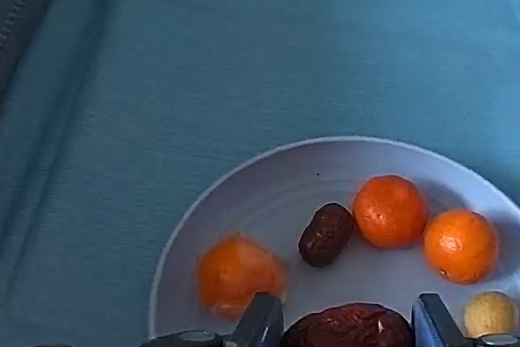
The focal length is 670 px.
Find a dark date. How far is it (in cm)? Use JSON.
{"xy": [327, 234], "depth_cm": 31.4}
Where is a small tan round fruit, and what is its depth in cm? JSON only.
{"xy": [491, 315], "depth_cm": 29.6}
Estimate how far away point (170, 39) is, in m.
0.389
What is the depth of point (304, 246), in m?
0.312
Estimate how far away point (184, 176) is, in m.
0.332
